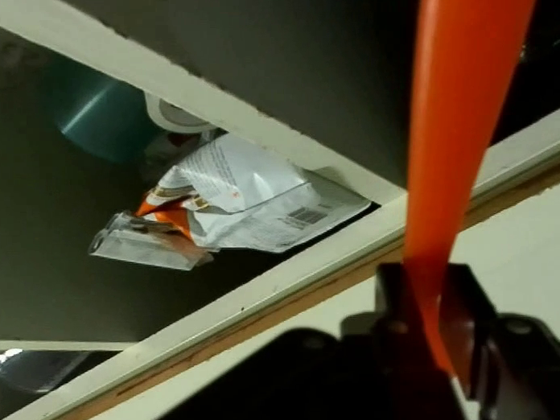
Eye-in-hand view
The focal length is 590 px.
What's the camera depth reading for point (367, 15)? 57 centimetres.
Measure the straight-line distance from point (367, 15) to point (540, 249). 30 centimetres.
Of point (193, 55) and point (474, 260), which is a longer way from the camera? Point (474, 260).
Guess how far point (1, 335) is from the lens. 44 centimetres.
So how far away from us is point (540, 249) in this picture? 37 centimetres.
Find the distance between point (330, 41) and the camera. 42 centimetres.
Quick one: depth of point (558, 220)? 36 centimetres.
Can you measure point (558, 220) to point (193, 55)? 25 centimetres.
